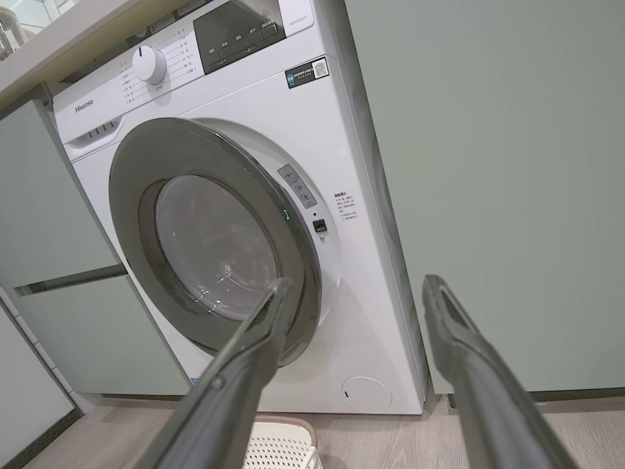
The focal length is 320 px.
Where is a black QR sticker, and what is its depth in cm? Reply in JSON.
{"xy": [306, 70], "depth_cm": 46.7}
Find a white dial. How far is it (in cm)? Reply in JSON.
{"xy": [148, 64], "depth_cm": 50.3}
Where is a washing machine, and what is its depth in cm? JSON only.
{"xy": [369, 274], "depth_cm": 56.9}
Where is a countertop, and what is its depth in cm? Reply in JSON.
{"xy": [37, 59], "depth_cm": 54.9}
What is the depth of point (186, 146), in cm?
52.7
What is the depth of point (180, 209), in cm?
64.1
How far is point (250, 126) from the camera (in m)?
0.516
